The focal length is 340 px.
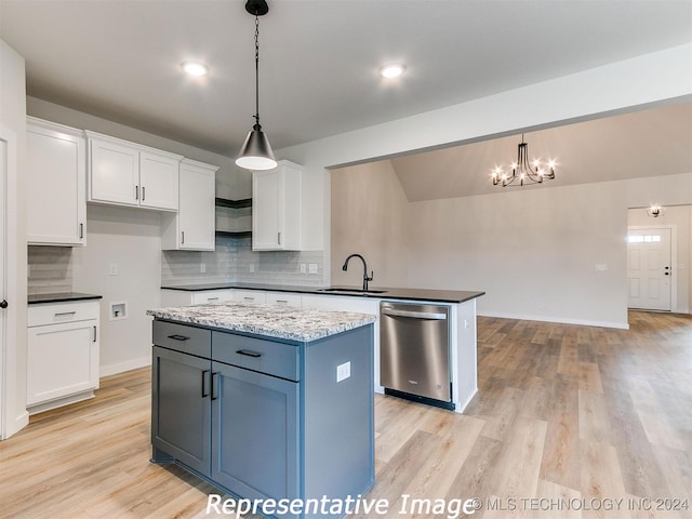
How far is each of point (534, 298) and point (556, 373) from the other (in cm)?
366

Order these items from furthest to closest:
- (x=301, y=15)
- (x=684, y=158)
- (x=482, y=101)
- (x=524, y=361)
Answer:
(x=684, y=158) > (x=524, y=361) > (x=482, y=101) > (x=301, y=15)

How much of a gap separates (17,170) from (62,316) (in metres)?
1.17

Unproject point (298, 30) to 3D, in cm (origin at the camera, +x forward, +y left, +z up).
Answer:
(218, 30, 145)

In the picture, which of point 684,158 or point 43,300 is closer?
point 43,300

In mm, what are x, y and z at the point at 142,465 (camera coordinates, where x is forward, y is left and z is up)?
(2072, 1225, -1238)

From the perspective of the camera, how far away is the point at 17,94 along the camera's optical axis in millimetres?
2453

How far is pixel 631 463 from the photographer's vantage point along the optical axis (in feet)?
6.81

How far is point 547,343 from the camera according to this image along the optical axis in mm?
5090

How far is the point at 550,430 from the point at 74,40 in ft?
13.9

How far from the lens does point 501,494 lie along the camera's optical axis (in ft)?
5.94

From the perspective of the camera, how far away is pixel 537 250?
699 cm

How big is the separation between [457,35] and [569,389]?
3.20 metres

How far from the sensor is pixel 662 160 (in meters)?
5.75

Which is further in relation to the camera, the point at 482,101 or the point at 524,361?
the point at 524,361

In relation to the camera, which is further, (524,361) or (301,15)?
(524,361)

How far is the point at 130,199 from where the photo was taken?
348 cm

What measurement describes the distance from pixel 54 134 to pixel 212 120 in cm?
133

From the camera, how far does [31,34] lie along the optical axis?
2227mm

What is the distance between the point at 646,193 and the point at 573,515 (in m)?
6.58

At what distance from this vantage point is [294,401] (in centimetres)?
143

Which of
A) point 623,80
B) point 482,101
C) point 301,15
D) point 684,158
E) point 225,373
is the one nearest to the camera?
point 225,373

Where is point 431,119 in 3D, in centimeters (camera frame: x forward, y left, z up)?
(334, -83, 136)
